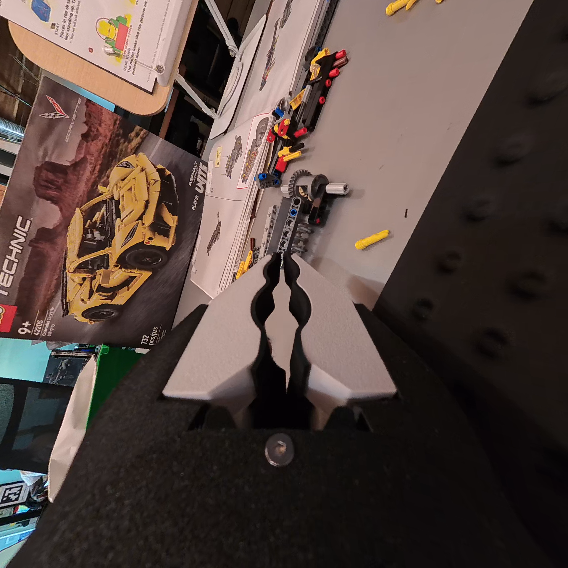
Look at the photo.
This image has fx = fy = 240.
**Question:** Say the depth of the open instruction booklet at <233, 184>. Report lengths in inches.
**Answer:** 14

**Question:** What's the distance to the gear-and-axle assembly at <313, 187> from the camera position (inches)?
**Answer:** 7

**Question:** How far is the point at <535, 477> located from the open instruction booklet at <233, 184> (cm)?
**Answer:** 38

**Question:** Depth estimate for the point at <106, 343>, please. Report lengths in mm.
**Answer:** 411

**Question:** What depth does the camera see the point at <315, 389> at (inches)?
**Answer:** 3

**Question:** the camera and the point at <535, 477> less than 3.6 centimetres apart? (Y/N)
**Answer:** N

